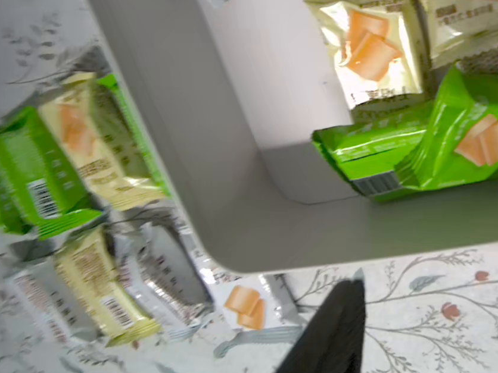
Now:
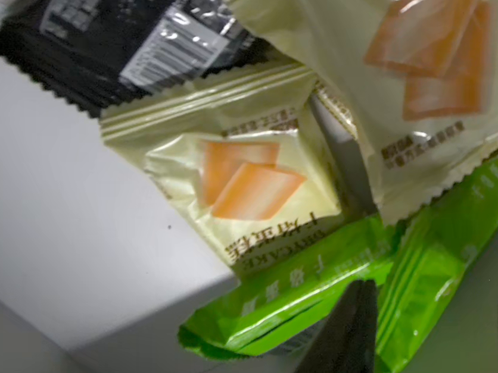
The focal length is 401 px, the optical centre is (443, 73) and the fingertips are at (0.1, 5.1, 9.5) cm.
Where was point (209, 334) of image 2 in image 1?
[327, 141]
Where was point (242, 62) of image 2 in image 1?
out of view
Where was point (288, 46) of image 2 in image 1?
out of view
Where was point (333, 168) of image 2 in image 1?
[423, 58]
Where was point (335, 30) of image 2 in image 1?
out of view
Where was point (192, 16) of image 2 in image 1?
out of view
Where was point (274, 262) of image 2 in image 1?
[375, 118]
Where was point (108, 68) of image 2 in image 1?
out of view
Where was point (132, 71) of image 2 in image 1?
out of view
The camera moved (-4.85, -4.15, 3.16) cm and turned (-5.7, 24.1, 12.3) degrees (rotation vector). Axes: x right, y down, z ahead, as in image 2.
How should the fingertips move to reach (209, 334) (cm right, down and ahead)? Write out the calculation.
Match in image 1: (327, 141)
Lens distortion: small
With the camera's turn undone = (327, 141) rotated by (5.7, -24.1, -12.3) degrees = (129, 161)
Disparity in y = 161 - 334 = -173 px
Pixels from centre = 161 - 73 = 88 px
Depth = (focal length * move down - pixels from centre * move ahead) / disparity = (401 * (-4.15) - 88 * 3.16) / (-173) = (-1664.15 - 278.08) / (-173) = -1942.23 / (-173) = 11.2 cm
Right of the camera ~ -6.5 cm
Down from the camera ~ 6.8 cm
Offset = (right, down, depth) - fingertips = (-6.5, 6.8, 11.2) - (0.1, 5.1, 9.5) = (-6.6, 1.7, 1.7) cm
Between the fingers? no
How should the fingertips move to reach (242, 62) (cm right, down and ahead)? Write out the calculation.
Match in image 1: out of view, so can't triangulate
Depth by eye ~ 11.0 cm
Right of the camera = (x - centre x) * depth / focal length = (242 - 443) * 11.0 / 401 = -5.5 cm
Down from the camera = (y - centre y) * depth / focal length = (62 - 73) * 11.0 / 401 = -0.3 cm
Offset = (right, down, depth) - fingertips = (-5.5, -0.3, 11.0) - (0.1, 5.1, 9.5) = (-5.6, -5.4, 1.5) cm
Between the fingers? no
